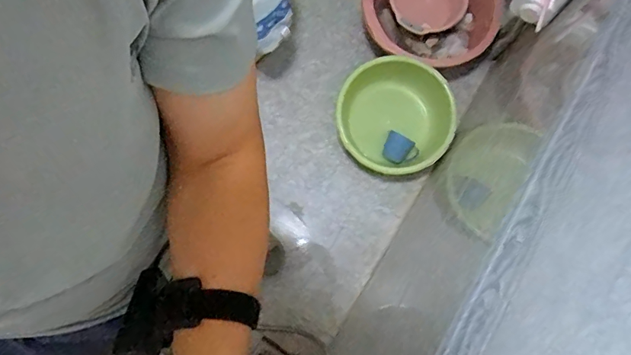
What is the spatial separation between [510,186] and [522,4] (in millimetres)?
510

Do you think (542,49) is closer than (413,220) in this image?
No

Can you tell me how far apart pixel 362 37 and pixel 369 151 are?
47.0 cm

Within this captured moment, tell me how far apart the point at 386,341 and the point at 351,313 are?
0.404 feet

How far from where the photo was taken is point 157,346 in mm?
335

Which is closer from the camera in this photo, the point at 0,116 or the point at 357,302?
the point at 0,116

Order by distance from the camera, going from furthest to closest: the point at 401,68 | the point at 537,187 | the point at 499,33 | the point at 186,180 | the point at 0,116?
the point at 499,33 → the point at 401,68 → the point at 537,187 → the point at 186,180 → the point at 0,116

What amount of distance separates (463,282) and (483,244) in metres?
0.130

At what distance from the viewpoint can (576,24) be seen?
1108 mm

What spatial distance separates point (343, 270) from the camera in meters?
1.297

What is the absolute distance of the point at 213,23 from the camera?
0.799 feet

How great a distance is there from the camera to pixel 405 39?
1.631 m

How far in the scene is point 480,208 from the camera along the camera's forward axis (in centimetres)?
128.6

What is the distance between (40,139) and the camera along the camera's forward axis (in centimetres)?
22.3

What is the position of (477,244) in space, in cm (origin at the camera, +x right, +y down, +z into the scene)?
(47.0, 19.3, 124.6)

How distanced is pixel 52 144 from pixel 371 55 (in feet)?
4.843

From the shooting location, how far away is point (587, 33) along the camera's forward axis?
1049 mm

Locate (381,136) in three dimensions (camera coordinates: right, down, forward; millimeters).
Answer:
(225, -139, 1451)

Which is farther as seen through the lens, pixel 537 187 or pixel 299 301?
pixel 299 301

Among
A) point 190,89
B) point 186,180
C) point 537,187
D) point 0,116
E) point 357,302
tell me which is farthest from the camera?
point 357,302

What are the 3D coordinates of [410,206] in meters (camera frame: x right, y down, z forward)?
(0.298, 0.091, 1.344)

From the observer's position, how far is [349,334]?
1.219 metres

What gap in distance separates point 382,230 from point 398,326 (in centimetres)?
28.0
